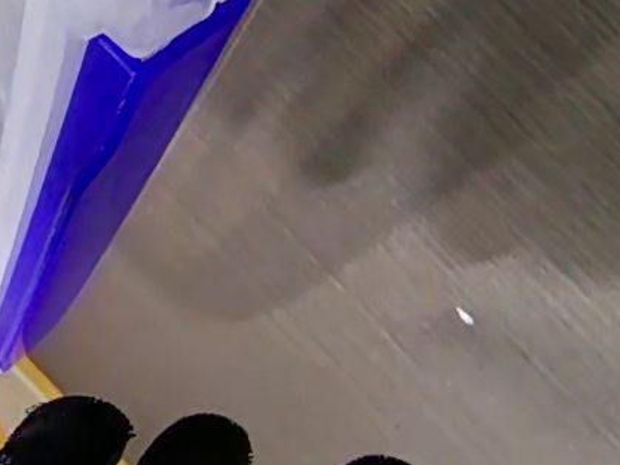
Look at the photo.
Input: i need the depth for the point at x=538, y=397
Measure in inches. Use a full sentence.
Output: The point at x=538, y=397 is at a depth of 8.4in.
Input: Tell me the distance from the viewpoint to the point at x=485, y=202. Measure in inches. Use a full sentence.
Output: The range from the camera to the point at x=485, y=202 is 7.1in.
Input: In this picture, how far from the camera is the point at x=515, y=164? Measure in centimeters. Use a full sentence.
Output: The depth of the point at x=515, y=164 is 17.0cm.
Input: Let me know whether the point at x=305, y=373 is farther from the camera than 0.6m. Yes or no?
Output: No
